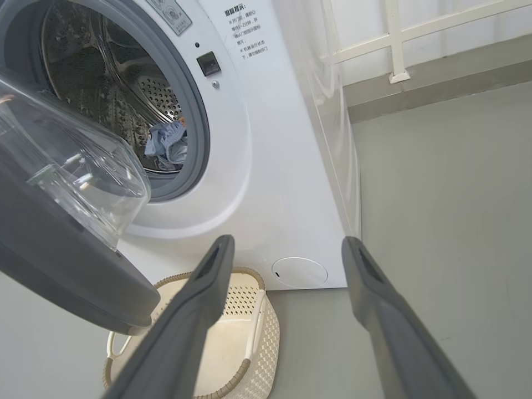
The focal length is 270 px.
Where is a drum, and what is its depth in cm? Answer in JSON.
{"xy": [159, 93], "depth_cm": 62.6}
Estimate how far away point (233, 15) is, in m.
0.246
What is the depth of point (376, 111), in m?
0.925
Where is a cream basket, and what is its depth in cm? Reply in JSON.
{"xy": [235, 332], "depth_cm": 54.5}
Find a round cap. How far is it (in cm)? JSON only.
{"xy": [298, 271], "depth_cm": 48.2}
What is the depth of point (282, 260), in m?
0.469
